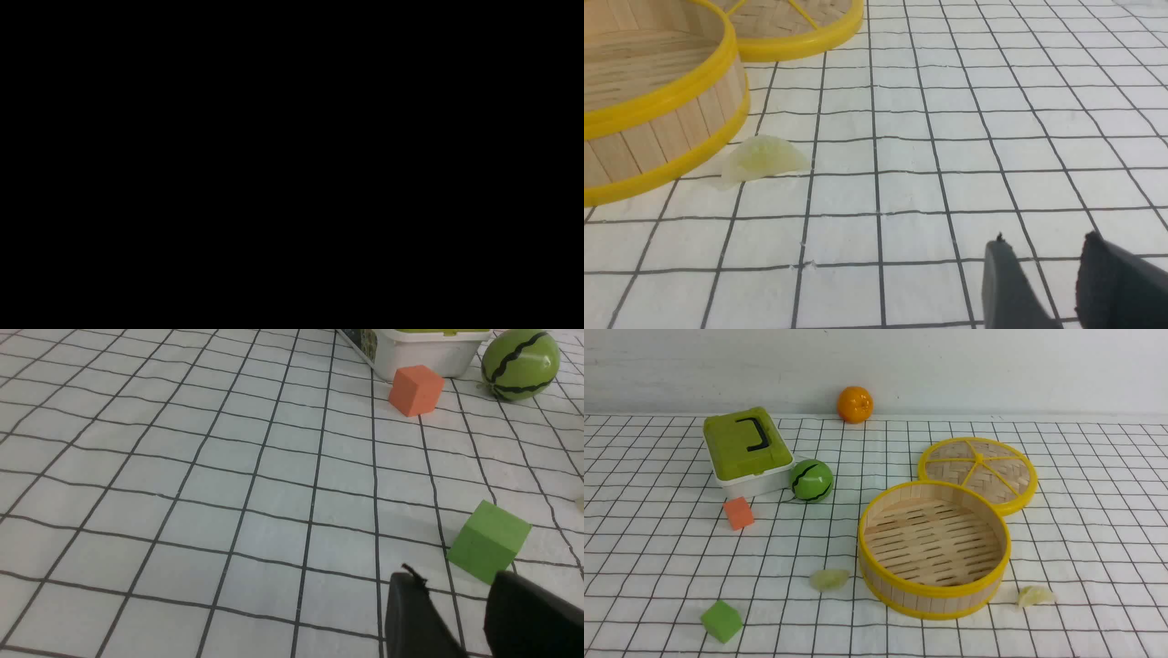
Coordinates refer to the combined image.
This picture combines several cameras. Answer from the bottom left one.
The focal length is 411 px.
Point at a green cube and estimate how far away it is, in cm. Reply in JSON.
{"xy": [489, 542], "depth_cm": 26.0}
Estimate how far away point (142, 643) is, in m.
0.217
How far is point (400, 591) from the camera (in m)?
0.099
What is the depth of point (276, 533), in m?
0.284
